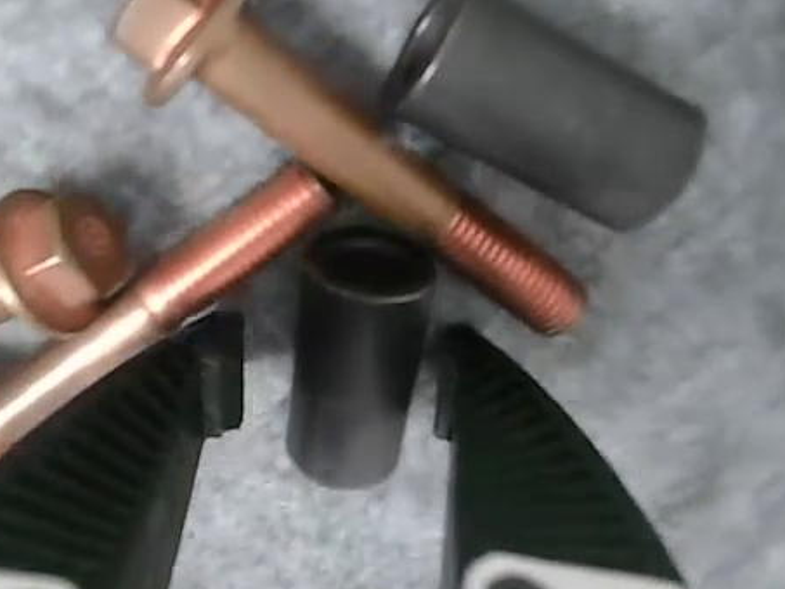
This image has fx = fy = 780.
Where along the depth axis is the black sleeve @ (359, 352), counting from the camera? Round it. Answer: 10 centimetres.
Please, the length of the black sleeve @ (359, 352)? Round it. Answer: 4 centimetres.
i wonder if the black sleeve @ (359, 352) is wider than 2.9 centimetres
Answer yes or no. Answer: No.
